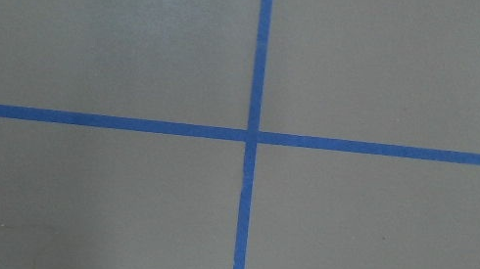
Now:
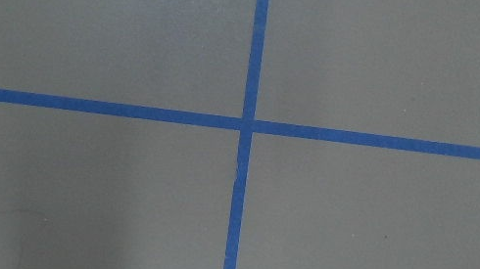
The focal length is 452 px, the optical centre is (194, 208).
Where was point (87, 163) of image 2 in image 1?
[97, 176]
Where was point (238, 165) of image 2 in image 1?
[244, 175]
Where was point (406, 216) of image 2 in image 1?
[401, 219]
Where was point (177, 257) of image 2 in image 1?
[188, 266]
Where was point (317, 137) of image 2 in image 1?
[318, 146]
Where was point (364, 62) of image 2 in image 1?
[359, 74]
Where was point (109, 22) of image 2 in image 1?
[116, 38]
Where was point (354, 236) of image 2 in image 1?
[354, 239]
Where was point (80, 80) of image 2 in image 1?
[89, 95]
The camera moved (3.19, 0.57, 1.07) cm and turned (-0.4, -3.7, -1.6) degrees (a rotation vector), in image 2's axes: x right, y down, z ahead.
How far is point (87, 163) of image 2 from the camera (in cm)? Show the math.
Same point in image 1: (97, 176)
Lens distortion: small
Corrected for the turn = (97, 176) rotated by (0.4, 3.7, 1.6) degrees = (128, 171)
Disparity in x = 128 - 87 = 41 px
Pixels from centre = 128 - 194 = -66 px
Depth = (focal length * move right - pixels from centre * move ahead) / disparity = (452 * 3.19 - (-66) * 1.07) / 41 = (1441.88 - (-70.62)) / 41 = 1512.5 / 41 = 36.9 cm
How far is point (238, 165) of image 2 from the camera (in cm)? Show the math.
Same point in image 1: (244, 175)
Lens distortion: small
Corrected for the turn = (244, 175) rotated by (0.4, 3.7, 1.6) degrees = (275, 173)
Disparity in x = 275 - 238 = 37 px
Pixels from centre = 275 - 194 = 81 px
Depth = (focal length * move right - pixels from centre * move ahead) / disparity = (452 * 3.19 - 81 * 1.07) / 37 = (1441.88 - 86.67) / 37 = 1355.21 / 37 = 36.6 cm
